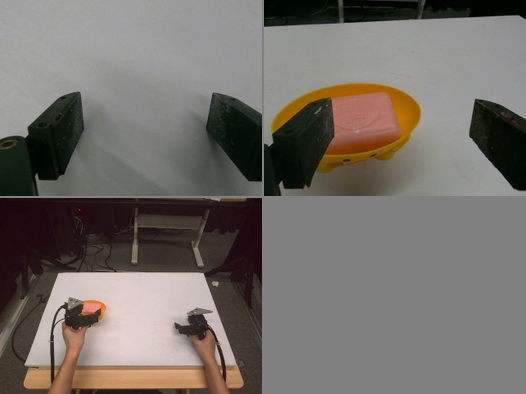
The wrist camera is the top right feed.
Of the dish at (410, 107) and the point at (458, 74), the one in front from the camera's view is the dish at (410, 107).
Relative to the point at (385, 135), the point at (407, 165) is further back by 1.5 in.
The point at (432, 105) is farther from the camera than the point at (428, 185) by 2.9 in.
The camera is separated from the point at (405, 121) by 7.0 in.
